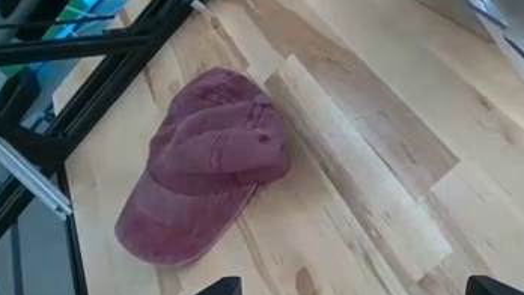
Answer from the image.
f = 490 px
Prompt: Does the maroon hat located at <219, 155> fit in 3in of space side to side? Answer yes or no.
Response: No

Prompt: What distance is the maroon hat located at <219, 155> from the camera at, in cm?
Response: Estimated at 41.6cm.

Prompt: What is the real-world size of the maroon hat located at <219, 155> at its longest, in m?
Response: Estimated 0.202m.

